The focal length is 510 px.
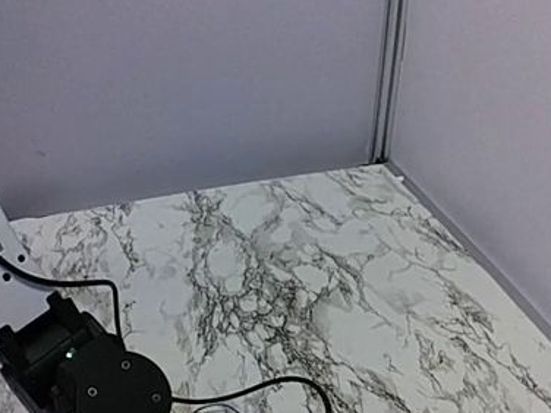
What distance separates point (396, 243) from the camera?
2.388 ft

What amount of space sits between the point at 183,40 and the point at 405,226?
1.514 ft

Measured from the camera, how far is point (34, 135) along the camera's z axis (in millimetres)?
784

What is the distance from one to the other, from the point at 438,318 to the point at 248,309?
237 mm

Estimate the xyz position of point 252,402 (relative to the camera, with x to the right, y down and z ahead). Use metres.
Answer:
(-0.024, 0.200, 0.493)

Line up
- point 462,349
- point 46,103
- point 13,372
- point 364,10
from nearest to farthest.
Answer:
1. point 13,372
2. point 462,349
3. point 46,103
4. point 364,10

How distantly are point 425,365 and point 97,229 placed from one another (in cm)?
51.5

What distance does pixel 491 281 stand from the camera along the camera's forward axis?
0.653 m

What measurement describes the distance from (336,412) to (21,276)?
32.9 cm

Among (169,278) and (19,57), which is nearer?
(169,278)

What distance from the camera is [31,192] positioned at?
0.831m

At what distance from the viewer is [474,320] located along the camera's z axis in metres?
0.593

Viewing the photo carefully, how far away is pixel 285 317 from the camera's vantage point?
1.968 feet

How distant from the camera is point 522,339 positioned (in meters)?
0.562

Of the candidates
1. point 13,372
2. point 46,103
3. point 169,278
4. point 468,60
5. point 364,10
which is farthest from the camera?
point 364,10

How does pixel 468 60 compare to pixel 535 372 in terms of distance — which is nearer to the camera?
pixel 535 372

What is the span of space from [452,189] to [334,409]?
447 millimetres

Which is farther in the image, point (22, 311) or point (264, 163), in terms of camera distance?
point (264, 163)

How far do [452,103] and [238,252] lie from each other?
0.403 metres

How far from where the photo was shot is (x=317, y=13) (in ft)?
2.712

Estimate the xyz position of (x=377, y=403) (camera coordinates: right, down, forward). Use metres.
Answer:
(0.105, 0.203, 0.489)

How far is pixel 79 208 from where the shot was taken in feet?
2.881

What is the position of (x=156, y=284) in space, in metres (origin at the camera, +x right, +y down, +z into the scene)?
(-0.156, 0.101, 0.643)
